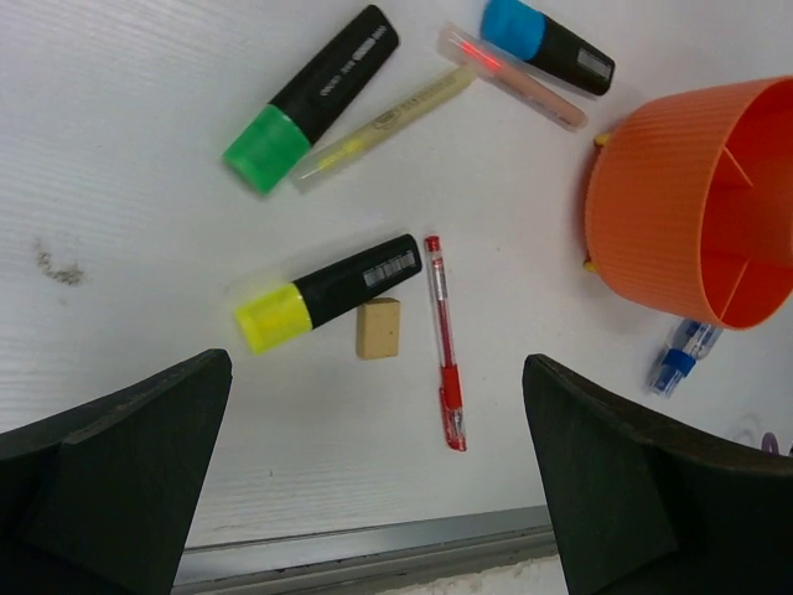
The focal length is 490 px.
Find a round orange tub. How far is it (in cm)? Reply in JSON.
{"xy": [689, 197], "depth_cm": 25.4}
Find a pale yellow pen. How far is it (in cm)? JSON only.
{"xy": [337, 155], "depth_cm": 24.1}
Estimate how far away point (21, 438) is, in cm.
8.1
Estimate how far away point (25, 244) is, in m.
0.19
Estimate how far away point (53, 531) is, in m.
0.07
